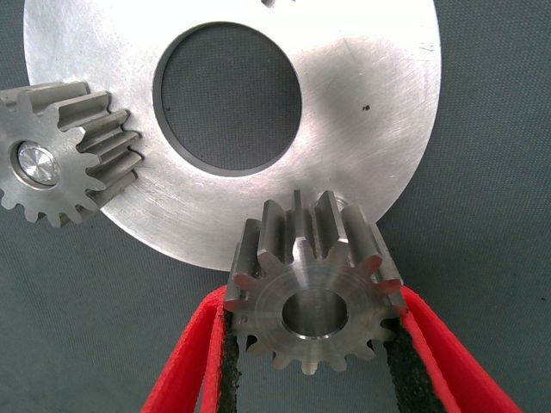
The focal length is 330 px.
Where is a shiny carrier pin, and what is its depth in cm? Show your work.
Location: (40, 163)
Endpoints: (18, 147), (57, 179)
Span in the image = √((57 - 18)² + (179 - 147)²) = 50 px
Physical span ≈ 1.4 cm
Depth = focal length × physical span / span in the image = 330 × 1.4 / 50 = 9.2 cm
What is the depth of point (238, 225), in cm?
13.0
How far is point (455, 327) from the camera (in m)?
0.153
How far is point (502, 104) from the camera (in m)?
0.109
